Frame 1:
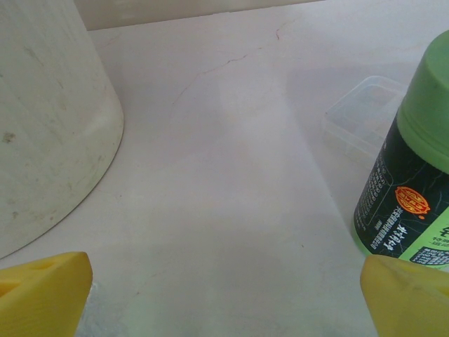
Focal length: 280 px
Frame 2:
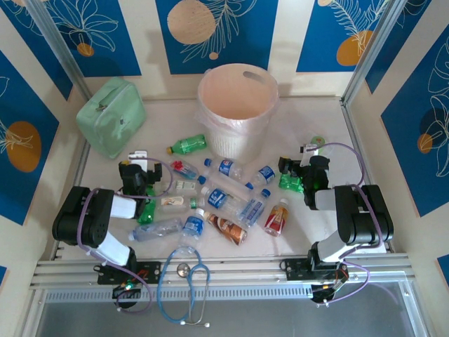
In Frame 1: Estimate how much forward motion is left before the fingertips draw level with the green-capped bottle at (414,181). ~18 mm
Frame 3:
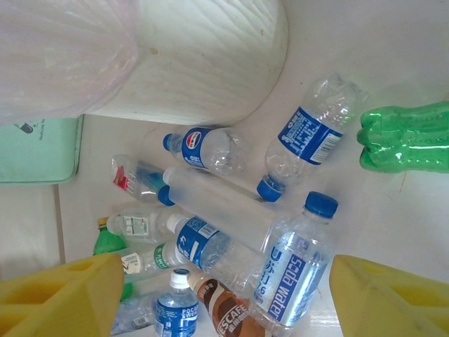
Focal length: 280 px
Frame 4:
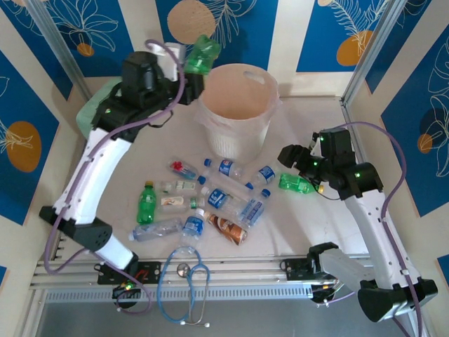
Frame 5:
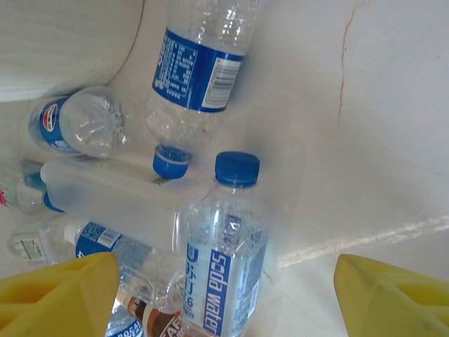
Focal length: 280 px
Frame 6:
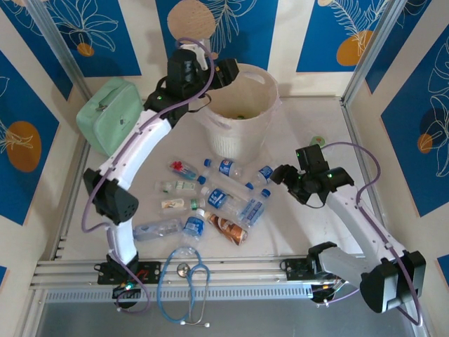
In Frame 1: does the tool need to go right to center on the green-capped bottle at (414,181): Yes
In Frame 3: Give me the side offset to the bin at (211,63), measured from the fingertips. 15 mm to the left
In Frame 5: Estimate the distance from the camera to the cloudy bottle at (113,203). ~246 mm
